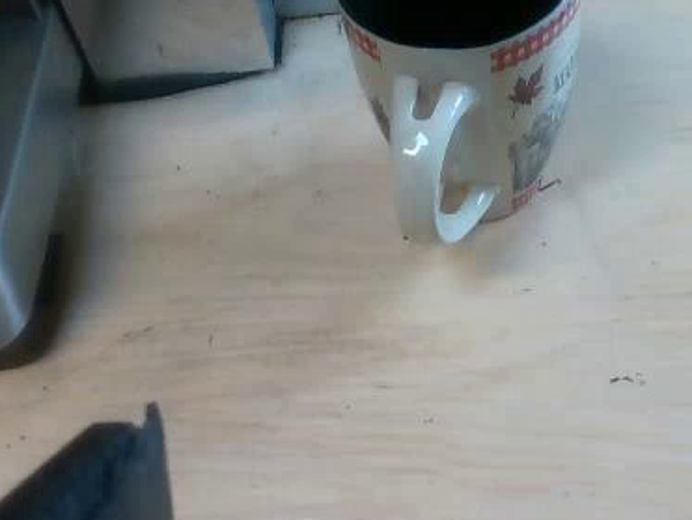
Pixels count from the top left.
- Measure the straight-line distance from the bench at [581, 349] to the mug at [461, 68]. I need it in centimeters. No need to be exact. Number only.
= 11
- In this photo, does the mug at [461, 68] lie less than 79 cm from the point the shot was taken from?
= yes
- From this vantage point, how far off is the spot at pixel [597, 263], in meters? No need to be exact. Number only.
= 0.42
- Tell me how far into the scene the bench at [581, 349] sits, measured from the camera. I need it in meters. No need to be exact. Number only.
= 0.40
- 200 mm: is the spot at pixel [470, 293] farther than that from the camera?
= yes
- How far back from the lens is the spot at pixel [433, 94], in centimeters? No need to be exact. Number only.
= 37
